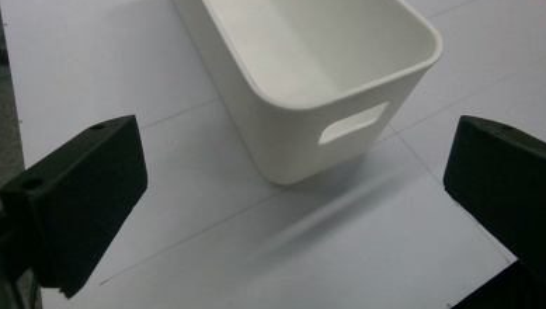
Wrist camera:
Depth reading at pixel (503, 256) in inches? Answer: 7 inches
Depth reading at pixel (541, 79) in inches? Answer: 10 inches
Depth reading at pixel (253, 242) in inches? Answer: 7 inches
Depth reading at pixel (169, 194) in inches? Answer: 8 inches
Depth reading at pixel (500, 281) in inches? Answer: 7 inches
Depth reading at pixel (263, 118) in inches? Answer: 5 inches
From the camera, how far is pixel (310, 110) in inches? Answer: 5 inches
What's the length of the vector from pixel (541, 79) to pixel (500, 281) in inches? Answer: 7 inches
